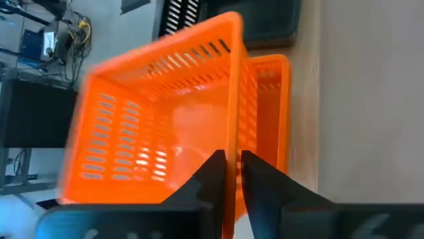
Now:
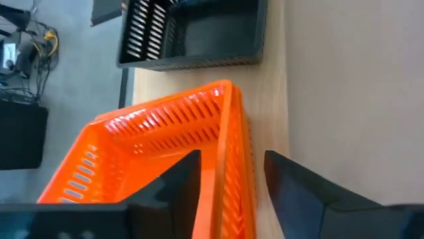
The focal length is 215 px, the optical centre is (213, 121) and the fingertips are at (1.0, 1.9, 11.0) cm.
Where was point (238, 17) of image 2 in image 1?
[271, 0]
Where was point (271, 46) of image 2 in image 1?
[304, 31]
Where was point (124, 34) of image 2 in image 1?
[162, 13]
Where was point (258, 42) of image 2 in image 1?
[293, 24]
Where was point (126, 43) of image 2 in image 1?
[164, 21]
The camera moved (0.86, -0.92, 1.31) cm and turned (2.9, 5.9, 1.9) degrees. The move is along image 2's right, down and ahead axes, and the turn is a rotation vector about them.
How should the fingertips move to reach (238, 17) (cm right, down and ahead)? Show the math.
In image 1: (271, 0)
Lens distortion: small
Without the rotation = (271, 0) rotated by (-2.9, -5.9, -1.9) degrees = (243, 15)
Shift in x = 243 − 238 = 5 px, too small to triangulate
Estimated depth ≈ 25.1 cm
Right of the camera = (x − centre x) × depth ÷ focal length = (238 − 213) × 25.1 ÷ 215 = 2.9 cm
Down from the camera = (y − centre y) × depth ÷ focal length = (17 − 121) × 25.1 ÷ 215 = -12.1 cm
From the fingertips = (right, down, depth) − fingertips = (2.9, -12.1, 25.1) − (1.0, 1.9, 11.0) = (1.9, -14.0, 14.1) cm
If I closed now, would that point be between the fingertips? no
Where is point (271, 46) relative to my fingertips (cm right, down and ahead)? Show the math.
In image 1: (304, 31)
Lens distortion: small
Without the rotation = (304, 31) rotated by (-2.9, -5.9, -1.9) degrees = (275, 44)
Shift in x = 275 − 271 = 4 px, too small to triangulate
Estimated depth ≈ 20.7 cm
Right of the camera = (x − centre x) × depth ÷ focal length = (271 − 213) × 20.7 ÷ 215 = 5.6 cm
Down from the camera = (y − centre y) × depth ÷ focal length = (46 − 121) × 20.7 ÷ 215 = -7.2 cm
From the fingertips = (right, down, depth) − fingertips = (5.6, -7.2, 20.7) − (1.0, 1.9, 11.0) = (4.6, -9.1, 9.7) cm
If I closed now, would that point be between the fingertips? no
